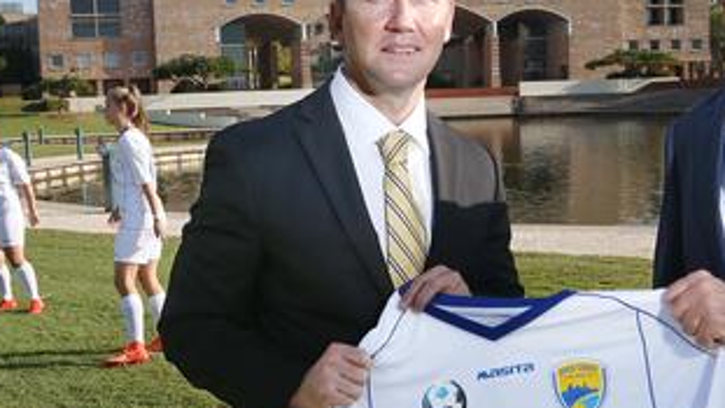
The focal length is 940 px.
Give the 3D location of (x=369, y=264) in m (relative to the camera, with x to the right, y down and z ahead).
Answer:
(0.01, 0.14, 2.25)

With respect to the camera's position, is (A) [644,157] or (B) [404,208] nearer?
(B) [404,208]

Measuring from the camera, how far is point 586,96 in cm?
7293

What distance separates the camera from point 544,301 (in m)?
2.29

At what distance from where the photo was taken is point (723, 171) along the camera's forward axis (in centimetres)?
240

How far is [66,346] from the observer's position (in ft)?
27.1

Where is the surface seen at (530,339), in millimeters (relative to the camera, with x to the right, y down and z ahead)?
(401, 325, 2279)

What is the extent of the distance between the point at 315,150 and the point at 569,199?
22.7 metres

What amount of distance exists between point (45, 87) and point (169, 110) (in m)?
10.3

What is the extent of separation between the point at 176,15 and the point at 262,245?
79.6m

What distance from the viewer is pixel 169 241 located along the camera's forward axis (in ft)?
48.6

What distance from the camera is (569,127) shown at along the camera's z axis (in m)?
55.1

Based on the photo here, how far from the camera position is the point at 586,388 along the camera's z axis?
90.4 inches

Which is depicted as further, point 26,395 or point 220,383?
point 26,395

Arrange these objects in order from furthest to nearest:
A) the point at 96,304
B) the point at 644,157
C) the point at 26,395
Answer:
the point at 644,157, the point at 96,304, the point at 26,395

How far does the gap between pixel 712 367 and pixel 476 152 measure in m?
0.81

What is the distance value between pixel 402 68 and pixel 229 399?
2.89 feet

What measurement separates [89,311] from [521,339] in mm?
8056

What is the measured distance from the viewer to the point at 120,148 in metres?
8.15

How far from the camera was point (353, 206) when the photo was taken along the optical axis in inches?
88.4

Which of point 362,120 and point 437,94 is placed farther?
point 437,94

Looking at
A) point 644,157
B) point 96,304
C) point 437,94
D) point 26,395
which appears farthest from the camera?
point 437,94

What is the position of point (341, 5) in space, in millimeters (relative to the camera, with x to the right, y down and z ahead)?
(-52, -478, 2253)
